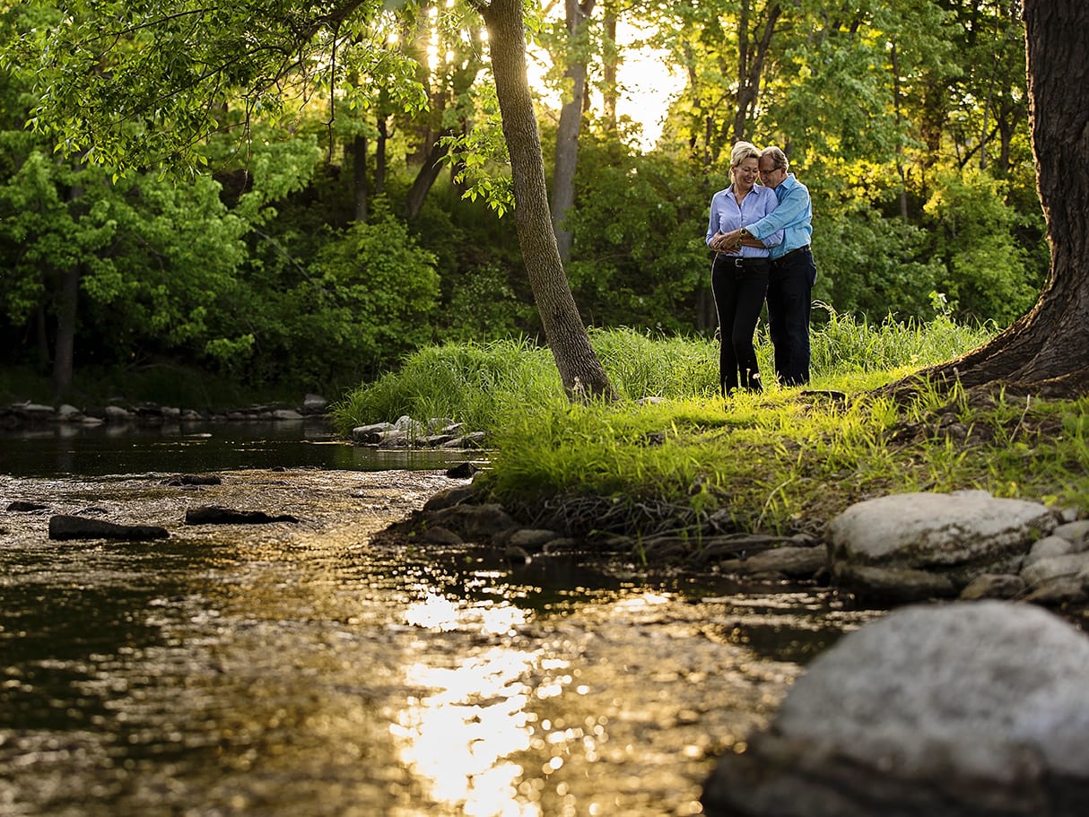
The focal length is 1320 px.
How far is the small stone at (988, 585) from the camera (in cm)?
522.3
